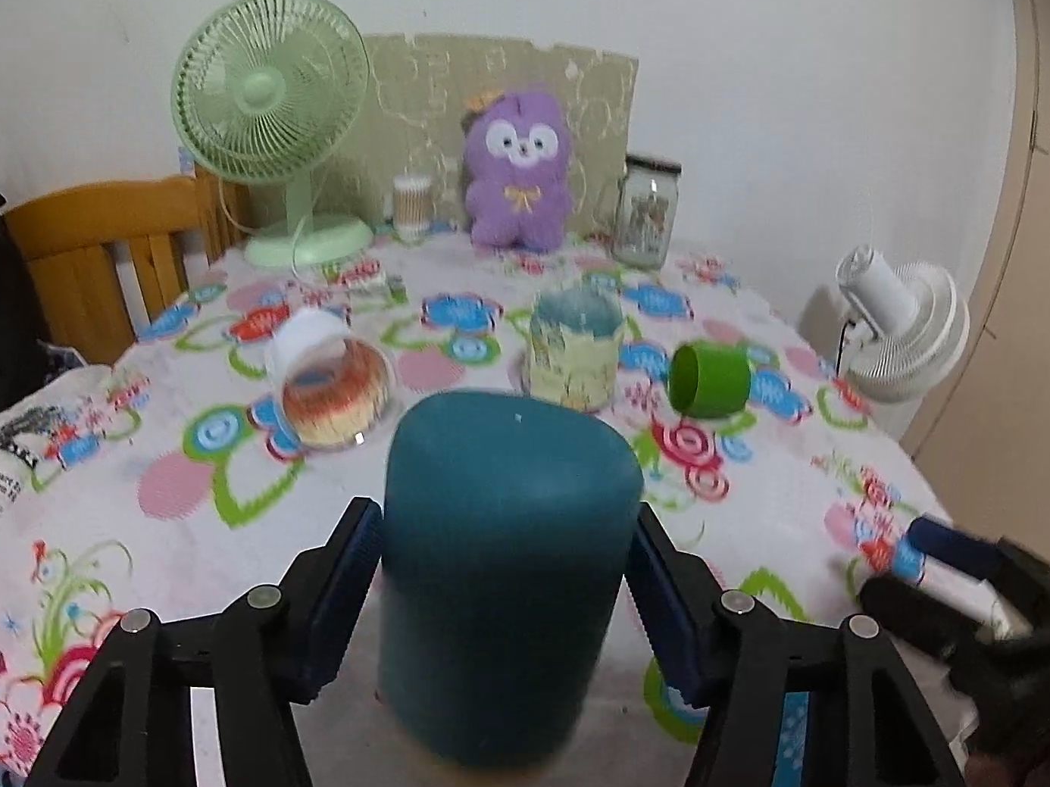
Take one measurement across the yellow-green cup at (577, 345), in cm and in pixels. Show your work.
True size ≈ 6.1 cm
Edges: (525, 336), (619, 352)
Size in pixels = sqrt((619 - 525)^2 + (352 - 336)^2) = 95 px
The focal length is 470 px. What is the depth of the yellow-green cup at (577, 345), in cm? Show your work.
Distance = focal length * true size / size in pixels = 470 * 6.1 / 95 = 30.2 cm
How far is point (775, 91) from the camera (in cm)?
54.7
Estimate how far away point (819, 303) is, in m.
0.777
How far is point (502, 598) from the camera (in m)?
0.085
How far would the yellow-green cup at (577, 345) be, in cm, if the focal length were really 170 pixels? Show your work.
Distance = focal length * true size / size in pixels = 170 * 6.1 / 95 = 10.9 cm
